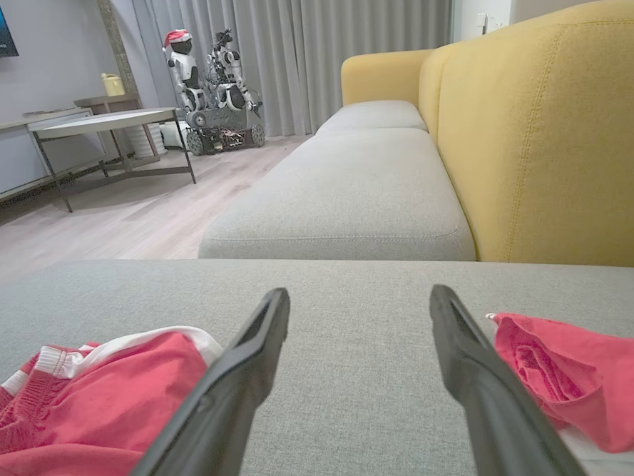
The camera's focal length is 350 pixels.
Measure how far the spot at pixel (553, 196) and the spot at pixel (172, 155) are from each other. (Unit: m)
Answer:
3.457 m
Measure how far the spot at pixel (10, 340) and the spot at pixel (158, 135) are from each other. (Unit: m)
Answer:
3.435 m
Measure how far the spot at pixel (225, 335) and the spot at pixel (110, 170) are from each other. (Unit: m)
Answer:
3.148 m
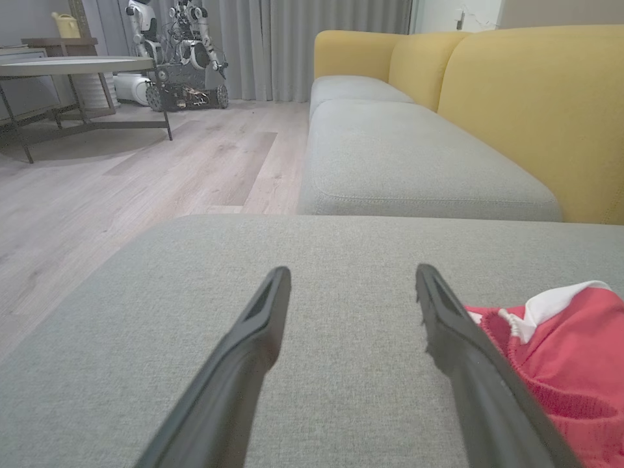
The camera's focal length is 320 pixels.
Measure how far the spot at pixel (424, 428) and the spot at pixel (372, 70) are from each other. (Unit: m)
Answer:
2.835 m
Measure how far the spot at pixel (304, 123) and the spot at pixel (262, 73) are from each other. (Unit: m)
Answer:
1.211 m
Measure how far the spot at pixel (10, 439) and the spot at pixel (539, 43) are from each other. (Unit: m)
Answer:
1.203 m
